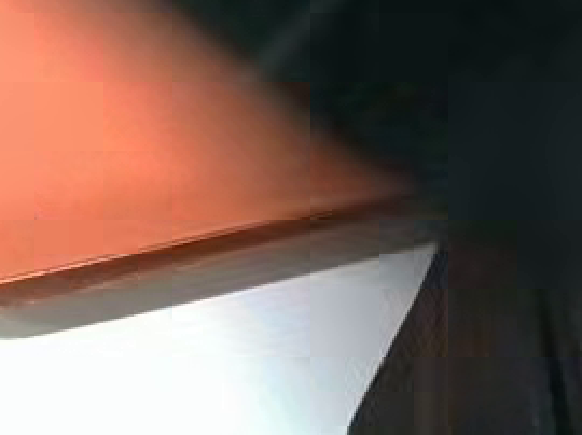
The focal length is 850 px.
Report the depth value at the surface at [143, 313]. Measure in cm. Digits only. 10
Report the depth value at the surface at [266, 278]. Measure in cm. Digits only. 10
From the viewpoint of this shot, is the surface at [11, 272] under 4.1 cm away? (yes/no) No.
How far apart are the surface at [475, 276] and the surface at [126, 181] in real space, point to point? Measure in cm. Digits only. 4
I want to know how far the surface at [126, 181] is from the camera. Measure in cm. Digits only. 9
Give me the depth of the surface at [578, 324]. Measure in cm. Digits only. 7
